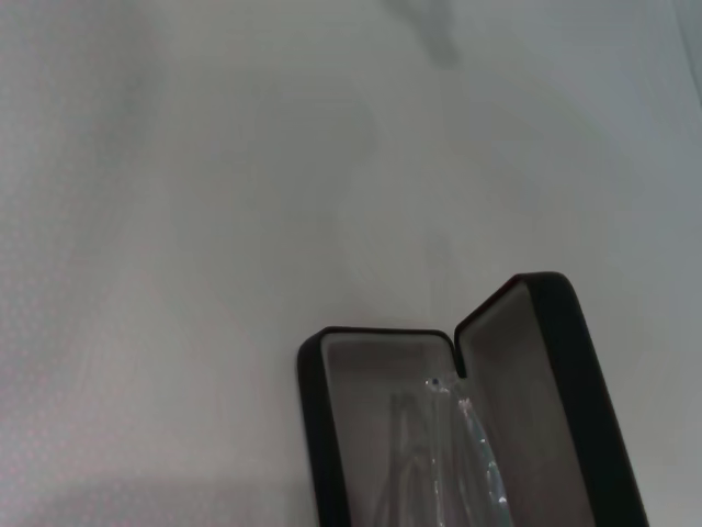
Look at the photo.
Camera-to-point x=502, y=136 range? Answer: 340 millimetres
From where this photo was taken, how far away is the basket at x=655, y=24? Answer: I'd need a view that shows the basket, and this one doesn't.
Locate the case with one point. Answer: x=559, y=363
